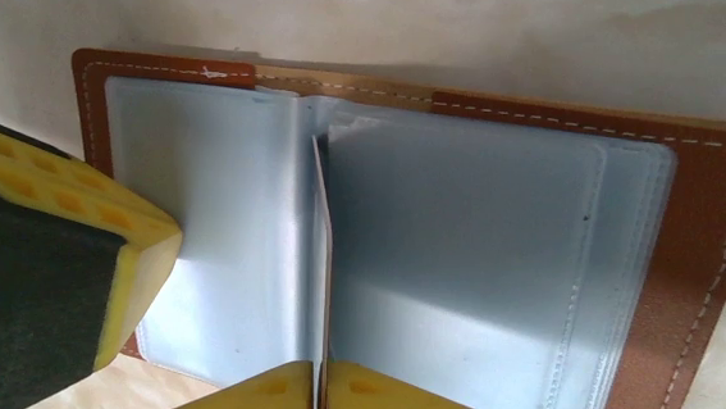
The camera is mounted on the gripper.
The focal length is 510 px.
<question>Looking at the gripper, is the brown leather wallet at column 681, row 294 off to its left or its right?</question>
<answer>right</answer>
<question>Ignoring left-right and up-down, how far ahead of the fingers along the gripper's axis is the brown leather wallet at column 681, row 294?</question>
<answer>0.9 cm</answer>
